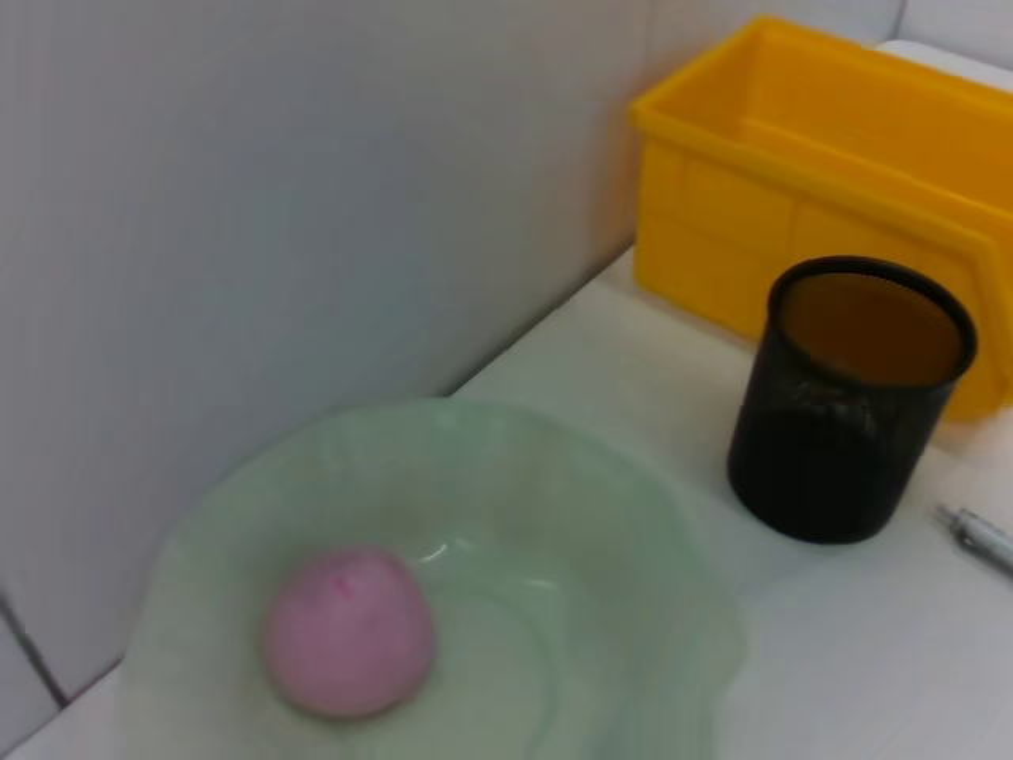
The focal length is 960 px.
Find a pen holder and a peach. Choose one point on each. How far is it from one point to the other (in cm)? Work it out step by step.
Pen holder: at (847, 412), depth ≈ 38.6 cm
Peach: at (347, 632), depth ≈ 35.2 cm
Gap across the image ≈ 20.9 cm
Depth gap = 38.6 - 35.2 = 3.4 cm
Distance = sqrt(gap across the image^2 + depth gap^2) = sqrt(20.9^2 + 3.4^2) = 21.2 cm
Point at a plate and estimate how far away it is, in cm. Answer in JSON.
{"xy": [600, 524], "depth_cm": 40.1}
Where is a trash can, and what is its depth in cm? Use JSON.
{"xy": [822, 206], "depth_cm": 45.5}
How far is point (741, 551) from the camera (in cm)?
43.9
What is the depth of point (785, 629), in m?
0.411
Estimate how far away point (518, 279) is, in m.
0.518
